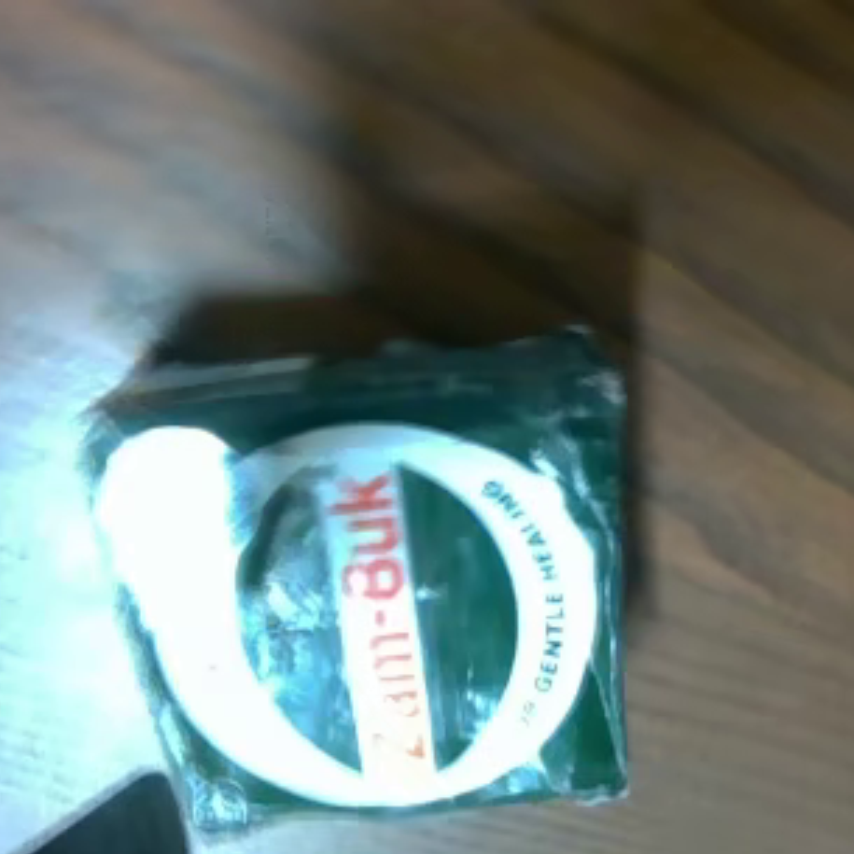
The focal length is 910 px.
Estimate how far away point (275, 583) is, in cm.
10.1
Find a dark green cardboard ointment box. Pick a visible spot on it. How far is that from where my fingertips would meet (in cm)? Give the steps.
Where the fingertips would meet: pixel (527, 833), depth ~ 9.5 cm
Dark green cardboard ointment box: pixel (359, 505), depth ~ 9.9 cm
Forward = object depth - fingertip depth = 9.9 - 9.5 = 0.4 cm
Right of the fingertips ~ -1.8 cm
Down from the fingertips ~ -3.4 cm
Total distance = sqrt(forward**2 + right**2 + down**2) = sqrt(0.4**2 + (-1.8)**2 + (-3.4)**2) = 3.9 cm
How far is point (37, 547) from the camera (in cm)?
13.1
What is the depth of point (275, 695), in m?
0.10
